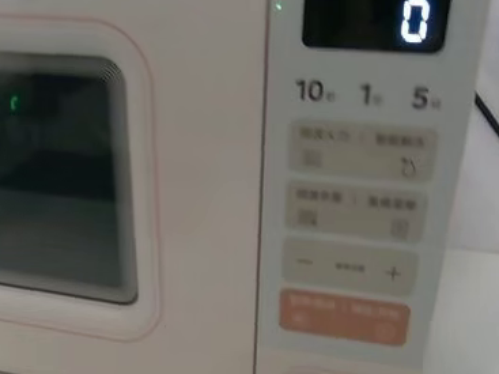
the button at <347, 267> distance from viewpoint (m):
0.237
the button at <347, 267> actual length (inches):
2.3
